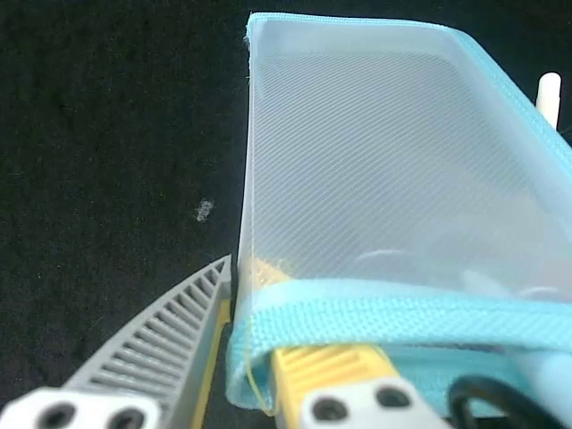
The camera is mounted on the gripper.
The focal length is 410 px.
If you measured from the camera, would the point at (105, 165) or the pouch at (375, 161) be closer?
the pouch at (375, 161)
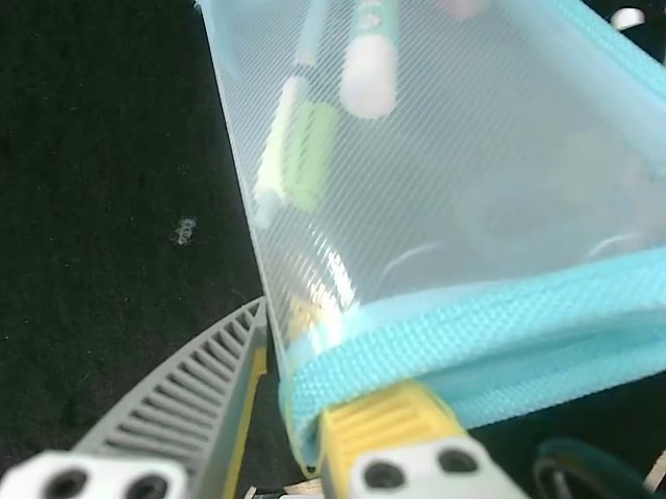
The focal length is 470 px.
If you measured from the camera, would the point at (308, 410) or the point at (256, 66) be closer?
the point at (308, 410)
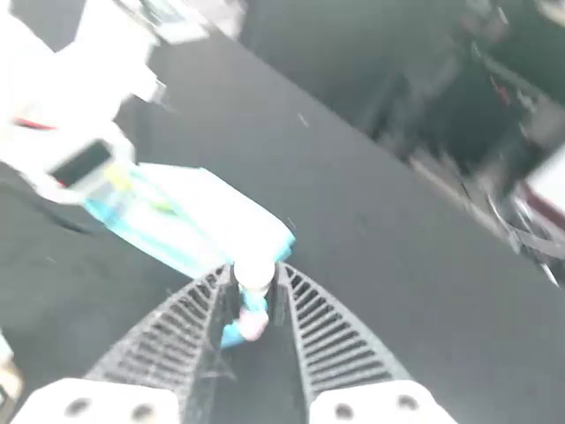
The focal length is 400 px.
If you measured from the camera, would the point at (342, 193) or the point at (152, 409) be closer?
the point at (152, 409)
